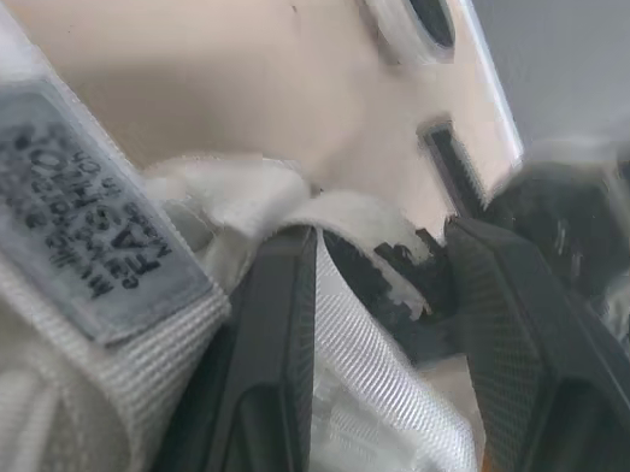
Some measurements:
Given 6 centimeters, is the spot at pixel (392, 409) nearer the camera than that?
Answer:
Nope
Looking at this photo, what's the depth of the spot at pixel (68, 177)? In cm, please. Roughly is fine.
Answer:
Somewhere near 6 centimeters.
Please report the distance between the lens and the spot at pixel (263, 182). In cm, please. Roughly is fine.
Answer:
10 centimeters from the camera.
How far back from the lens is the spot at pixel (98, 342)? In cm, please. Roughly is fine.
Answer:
Roughly 5 centimeters.
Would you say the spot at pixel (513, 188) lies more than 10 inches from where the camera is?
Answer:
Nope
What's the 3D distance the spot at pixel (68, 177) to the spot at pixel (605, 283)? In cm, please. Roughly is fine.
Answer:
About 14 centimeters.
